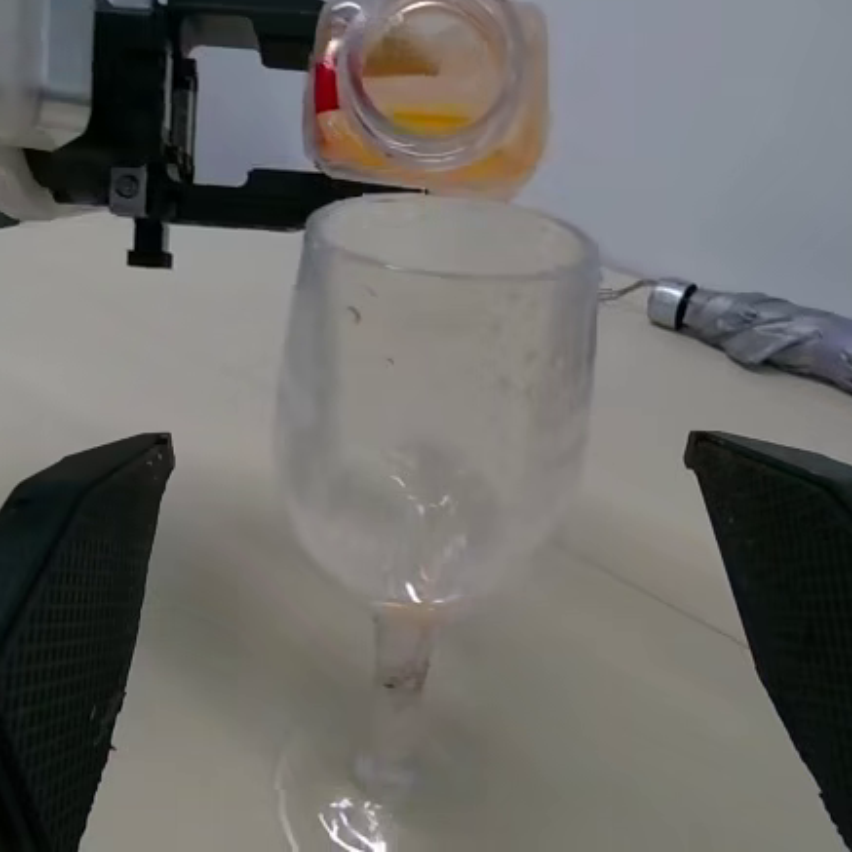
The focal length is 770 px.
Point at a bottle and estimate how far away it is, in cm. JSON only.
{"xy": [429, 67], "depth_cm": 17.4}
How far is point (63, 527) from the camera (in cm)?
7.0
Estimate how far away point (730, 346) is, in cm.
53.6
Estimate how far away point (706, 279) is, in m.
0.65
